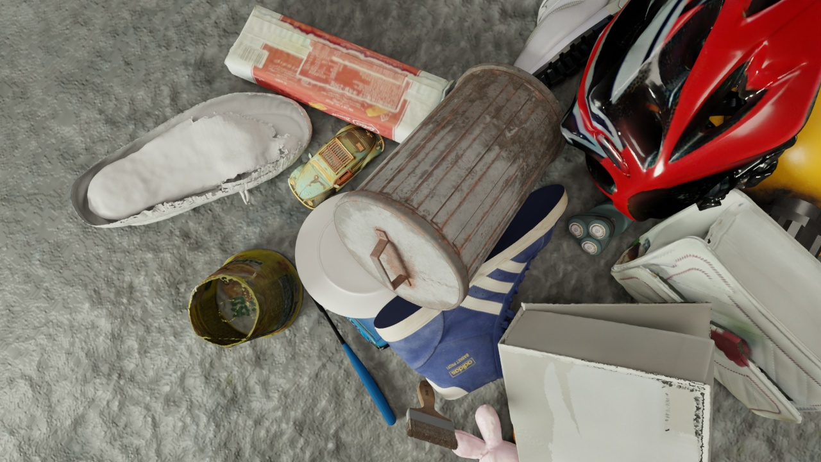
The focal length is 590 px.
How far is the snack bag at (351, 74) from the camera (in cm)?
61.0
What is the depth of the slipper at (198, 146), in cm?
61.3
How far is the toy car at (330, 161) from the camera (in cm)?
61.4
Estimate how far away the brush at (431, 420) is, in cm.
56.4
